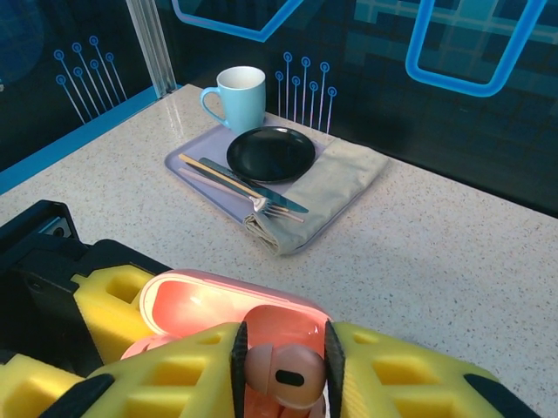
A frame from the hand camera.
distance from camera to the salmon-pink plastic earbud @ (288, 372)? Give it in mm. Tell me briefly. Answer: Its depth is about 83mm.
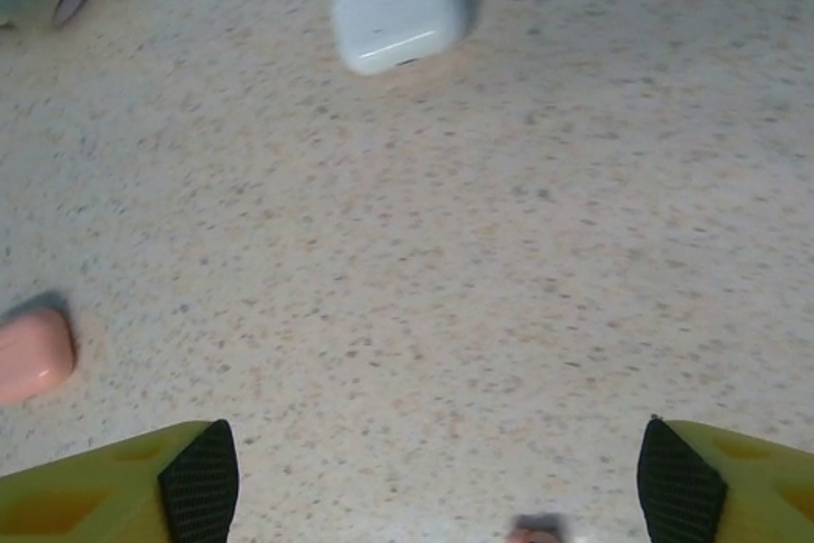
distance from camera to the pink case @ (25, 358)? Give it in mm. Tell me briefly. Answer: Its depth is about 320mm.
